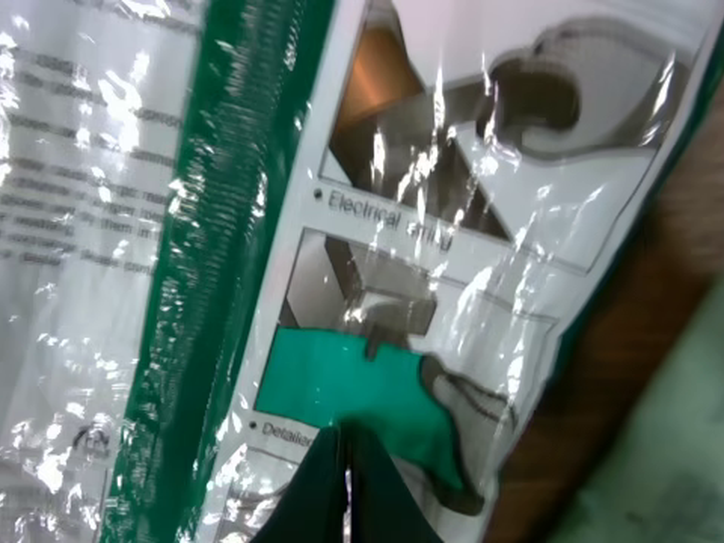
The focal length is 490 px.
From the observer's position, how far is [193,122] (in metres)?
0.082

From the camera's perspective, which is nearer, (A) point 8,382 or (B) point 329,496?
(B) point 329,496

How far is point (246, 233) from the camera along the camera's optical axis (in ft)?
0.283

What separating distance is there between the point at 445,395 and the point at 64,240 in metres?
0.075

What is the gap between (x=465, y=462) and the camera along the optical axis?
0.300 feet

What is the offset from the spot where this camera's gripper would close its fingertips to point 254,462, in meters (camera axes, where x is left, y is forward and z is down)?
(0.019, 0.002, 0.003)

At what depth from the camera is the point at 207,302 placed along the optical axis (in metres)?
0.090

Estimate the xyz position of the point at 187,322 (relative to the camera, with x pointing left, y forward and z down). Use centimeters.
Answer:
(3.3, 9.1, 0.9)

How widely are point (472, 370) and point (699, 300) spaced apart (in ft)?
0.160

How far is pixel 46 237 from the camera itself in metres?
0.088

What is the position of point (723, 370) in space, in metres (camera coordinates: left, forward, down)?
(-0.053, 0.073, 0.014)

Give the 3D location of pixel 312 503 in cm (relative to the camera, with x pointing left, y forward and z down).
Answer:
(0.6, 6.4, 3.0)

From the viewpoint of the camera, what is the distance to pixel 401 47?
0.077 metres

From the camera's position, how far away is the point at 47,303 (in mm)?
91

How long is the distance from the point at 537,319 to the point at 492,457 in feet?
0.095

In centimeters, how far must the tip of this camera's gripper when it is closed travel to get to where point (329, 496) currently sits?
2.9

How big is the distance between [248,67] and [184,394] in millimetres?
62

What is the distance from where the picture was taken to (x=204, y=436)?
97mm

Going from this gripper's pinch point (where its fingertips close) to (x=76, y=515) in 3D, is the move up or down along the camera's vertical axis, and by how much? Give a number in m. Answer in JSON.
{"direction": "down", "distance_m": 0.017}

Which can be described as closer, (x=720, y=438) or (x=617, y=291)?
(x=720, y=438)

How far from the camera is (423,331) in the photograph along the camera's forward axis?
8.5 cm

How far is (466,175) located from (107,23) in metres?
0.064

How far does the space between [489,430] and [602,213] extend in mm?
42

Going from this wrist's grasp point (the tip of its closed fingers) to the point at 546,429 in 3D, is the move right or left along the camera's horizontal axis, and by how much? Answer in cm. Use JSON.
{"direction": "right", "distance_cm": 4.2}
